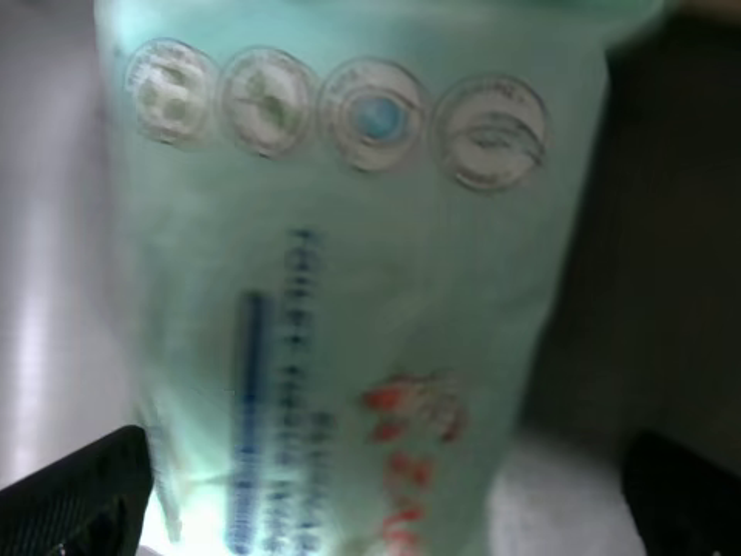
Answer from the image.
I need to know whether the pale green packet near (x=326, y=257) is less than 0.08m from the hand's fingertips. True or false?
true
